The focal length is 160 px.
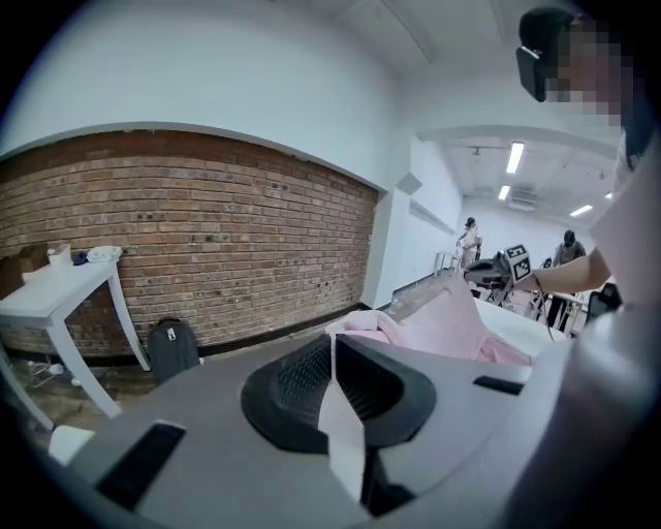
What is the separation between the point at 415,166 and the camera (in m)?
1.360

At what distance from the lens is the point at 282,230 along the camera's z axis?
41.60 inches

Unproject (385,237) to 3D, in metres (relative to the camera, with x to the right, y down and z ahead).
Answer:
(0.589, -0.248, 1.610)

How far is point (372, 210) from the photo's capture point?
5.350 feet

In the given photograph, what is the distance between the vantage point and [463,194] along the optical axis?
15.362 ft

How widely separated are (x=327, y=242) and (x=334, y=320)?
33.46 inches

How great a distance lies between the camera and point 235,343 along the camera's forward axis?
0.990m

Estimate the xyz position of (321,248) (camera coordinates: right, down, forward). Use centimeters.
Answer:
(-7.8, -10.0, 132.1)

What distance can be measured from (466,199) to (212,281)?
7440mm

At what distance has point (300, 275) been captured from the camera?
1242 millimetres

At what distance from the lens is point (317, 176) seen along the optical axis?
3.655ft

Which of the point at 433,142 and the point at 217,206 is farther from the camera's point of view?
the point at 433,142

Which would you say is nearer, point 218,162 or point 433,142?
point 218,162

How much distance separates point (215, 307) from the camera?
865 mm

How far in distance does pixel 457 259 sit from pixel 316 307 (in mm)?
4616

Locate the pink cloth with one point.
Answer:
(435, 325)

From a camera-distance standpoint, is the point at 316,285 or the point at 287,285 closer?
the point at 287,285

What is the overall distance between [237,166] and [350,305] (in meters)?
1.702
